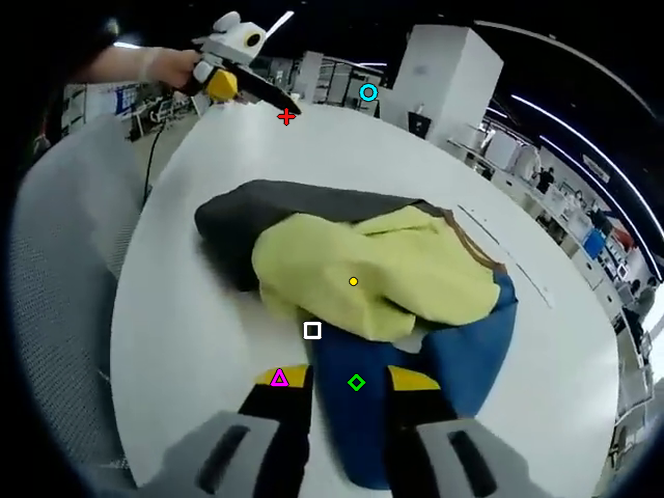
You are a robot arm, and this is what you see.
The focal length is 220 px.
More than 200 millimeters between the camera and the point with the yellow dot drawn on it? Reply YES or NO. NO
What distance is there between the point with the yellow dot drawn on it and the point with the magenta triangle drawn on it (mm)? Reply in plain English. Around 76 millimeters.
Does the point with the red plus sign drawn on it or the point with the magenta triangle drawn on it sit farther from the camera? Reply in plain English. The point with the red plus sign drawn on it, by depth.
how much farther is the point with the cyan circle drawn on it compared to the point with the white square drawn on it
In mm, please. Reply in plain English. The point with the cyan circle drawn on it is farther by 4151 millimeters.
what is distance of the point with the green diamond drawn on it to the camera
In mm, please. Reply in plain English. That's 129 millimeters.
